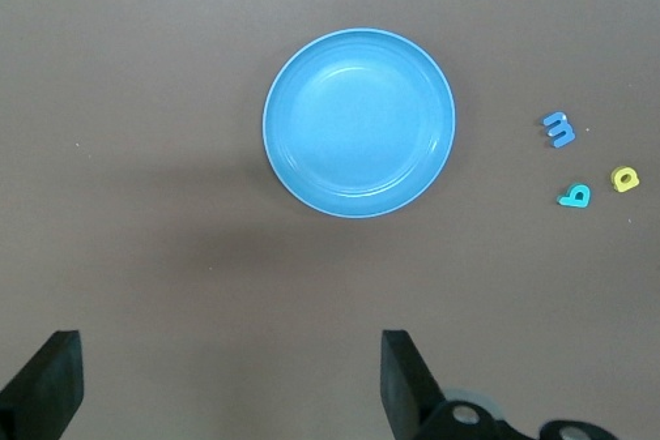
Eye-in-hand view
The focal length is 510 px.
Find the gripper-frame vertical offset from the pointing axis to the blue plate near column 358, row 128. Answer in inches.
Up by 2.1 in.
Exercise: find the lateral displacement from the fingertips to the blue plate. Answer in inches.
Right by 4.3 in.
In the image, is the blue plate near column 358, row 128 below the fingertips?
No.
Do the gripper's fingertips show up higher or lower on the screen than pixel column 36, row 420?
Higher.
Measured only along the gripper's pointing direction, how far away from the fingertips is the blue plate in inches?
14.9 in.
